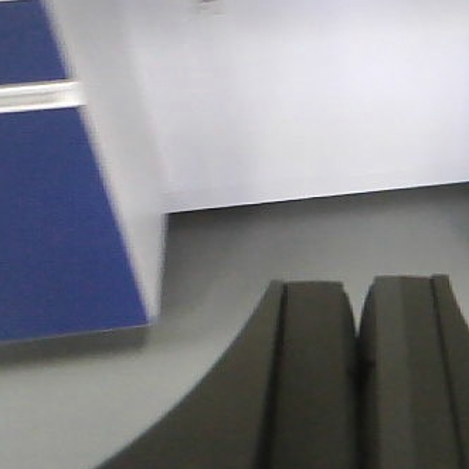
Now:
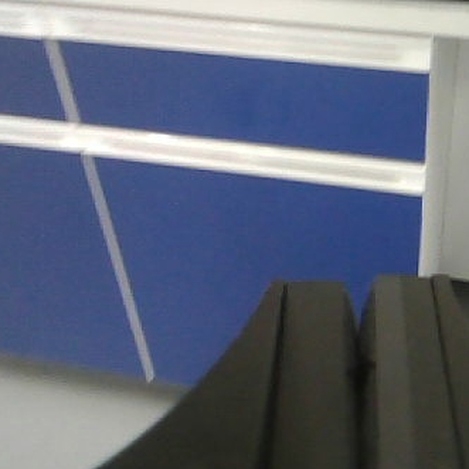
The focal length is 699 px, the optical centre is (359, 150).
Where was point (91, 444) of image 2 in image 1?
out of view
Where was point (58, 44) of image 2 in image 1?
out of view
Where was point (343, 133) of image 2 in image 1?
out of view
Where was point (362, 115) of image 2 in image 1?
[4, 47]
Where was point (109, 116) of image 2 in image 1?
out of view
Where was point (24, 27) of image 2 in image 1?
out of view
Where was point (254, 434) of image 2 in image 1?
on the gripper
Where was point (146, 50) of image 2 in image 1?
out of view
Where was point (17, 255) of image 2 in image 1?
out of view
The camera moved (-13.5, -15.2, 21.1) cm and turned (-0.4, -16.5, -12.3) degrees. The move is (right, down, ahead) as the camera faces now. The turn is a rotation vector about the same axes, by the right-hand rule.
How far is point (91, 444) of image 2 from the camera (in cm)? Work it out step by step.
In image 1: out of view, so can't triangulate
Depth by eye ≈ 109.4 cm
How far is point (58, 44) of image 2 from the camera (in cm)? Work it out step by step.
In image 1: out of view, so can't triangulate
Depth by eye ≈ 73.6 cm
